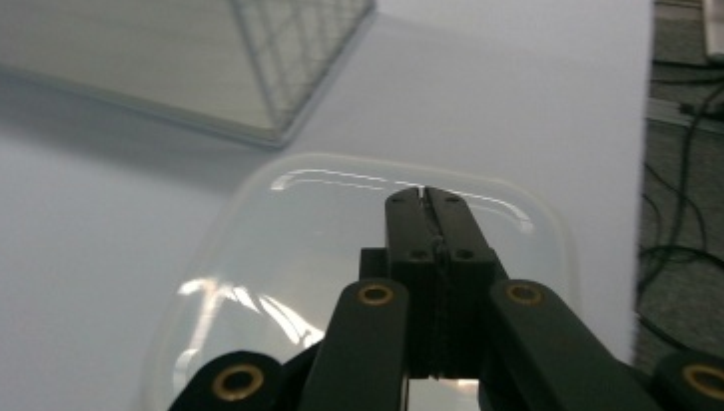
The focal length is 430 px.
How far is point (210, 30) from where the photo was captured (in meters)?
0.320

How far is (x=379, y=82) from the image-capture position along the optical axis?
0.291 meters

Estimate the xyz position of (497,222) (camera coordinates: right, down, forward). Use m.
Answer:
(0.070, 0.009, 0.221)

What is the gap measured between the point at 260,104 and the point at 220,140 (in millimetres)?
34

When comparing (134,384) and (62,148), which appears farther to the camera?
(62,148)

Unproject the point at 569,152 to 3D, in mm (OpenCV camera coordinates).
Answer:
(120, -30, 242)

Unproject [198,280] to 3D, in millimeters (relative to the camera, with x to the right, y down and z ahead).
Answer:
(-81, 37, 220)

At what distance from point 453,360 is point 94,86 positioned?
0.310 m

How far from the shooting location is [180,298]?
0.705ft

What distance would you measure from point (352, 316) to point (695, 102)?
1.416m

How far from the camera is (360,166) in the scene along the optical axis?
9.90 inches

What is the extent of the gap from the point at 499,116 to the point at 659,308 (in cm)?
80.0

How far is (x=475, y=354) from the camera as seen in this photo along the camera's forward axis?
0.080m

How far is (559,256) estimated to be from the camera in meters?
0.206

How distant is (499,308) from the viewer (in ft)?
0.228

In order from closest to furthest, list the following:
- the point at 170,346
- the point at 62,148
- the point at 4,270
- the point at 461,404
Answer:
the point at 461,404
the point at 170,346
the point at 4,270
the point at 62,148

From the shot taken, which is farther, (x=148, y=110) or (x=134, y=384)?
(x=148, y=110)

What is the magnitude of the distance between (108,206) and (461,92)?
22.4 centimetres

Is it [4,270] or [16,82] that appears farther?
[16,82]

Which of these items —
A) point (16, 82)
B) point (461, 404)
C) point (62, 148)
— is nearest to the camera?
point (461, 404)

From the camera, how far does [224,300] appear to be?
8.35 inches

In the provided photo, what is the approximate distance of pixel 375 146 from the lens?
25.9cm

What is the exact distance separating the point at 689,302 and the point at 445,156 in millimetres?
866
